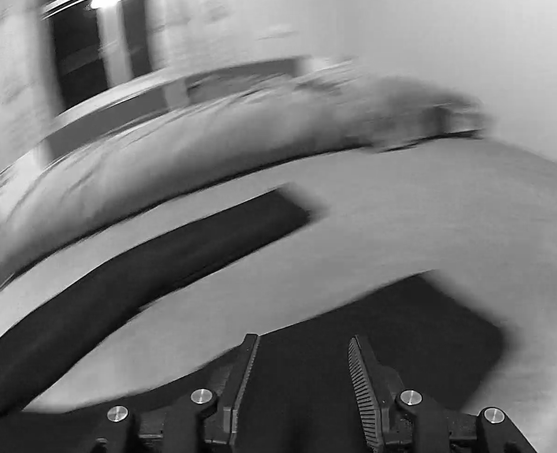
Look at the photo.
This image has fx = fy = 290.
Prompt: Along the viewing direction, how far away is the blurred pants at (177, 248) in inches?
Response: Approximately 16.4 inches

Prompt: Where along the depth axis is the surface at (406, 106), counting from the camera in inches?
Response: Approximately 27.1 inches

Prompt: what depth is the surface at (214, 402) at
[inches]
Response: Approximately 2.8 inches

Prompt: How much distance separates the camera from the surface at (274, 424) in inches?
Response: Approximately 7.6 inches

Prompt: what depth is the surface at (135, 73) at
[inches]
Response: Approximately 64.1 inches

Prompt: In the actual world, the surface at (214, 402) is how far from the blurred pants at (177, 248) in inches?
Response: Approximately 14.7 inches

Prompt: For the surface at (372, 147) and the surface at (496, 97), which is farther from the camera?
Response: The surface at (496, 97)

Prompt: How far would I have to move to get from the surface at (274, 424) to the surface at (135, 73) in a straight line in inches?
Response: Approximately 85.5 inches

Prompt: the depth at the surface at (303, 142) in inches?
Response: Approximately 28.3 inches

